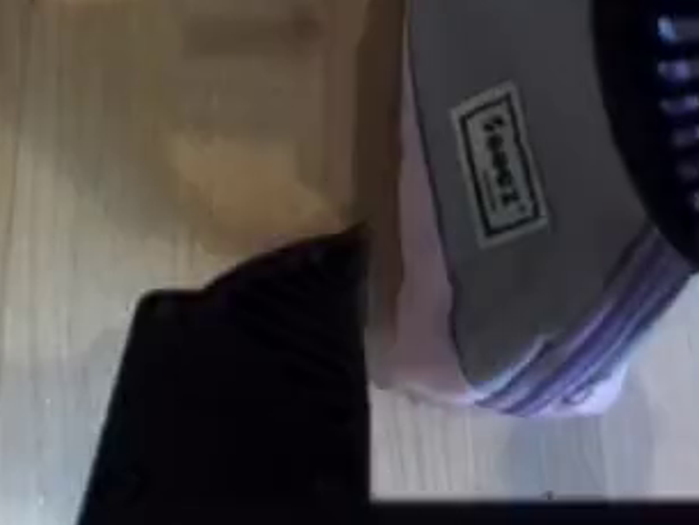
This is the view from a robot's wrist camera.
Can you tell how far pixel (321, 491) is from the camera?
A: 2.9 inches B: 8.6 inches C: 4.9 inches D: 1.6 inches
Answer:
C
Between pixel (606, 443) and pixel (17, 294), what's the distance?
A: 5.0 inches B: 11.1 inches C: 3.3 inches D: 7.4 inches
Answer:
D
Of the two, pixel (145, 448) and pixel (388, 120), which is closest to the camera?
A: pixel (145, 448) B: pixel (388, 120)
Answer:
A
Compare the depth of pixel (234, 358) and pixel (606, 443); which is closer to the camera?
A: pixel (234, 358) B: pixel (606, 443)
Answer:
A
